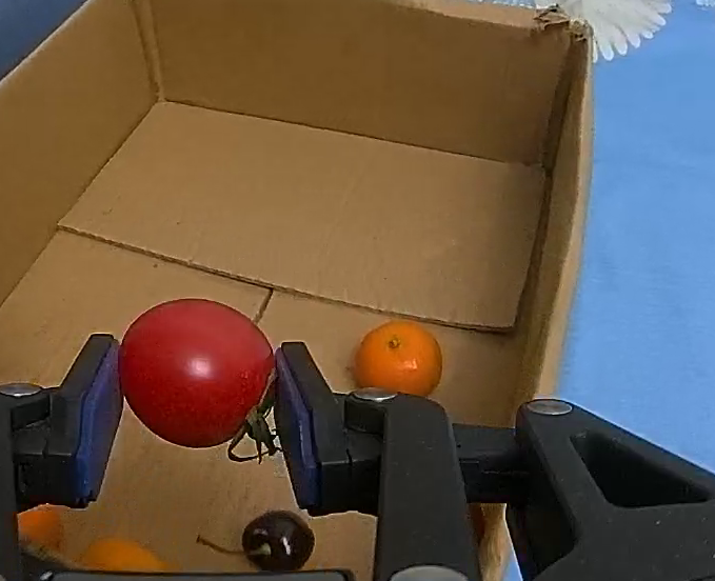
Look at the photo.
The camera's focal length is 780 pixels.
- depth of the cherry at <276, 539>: 29.7 cm
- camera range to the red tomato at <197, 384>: 13.2 cm
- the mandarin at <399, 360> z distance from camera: 34.7 cm
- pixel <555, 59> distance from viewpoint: 40.8 cm
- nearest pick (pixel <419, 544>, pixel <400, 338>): Pixel <419, 544>
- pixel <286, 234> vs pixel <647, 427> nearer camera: Pixel <647, 427>
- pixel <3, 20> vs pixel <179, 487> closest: Pixel <179, 487>
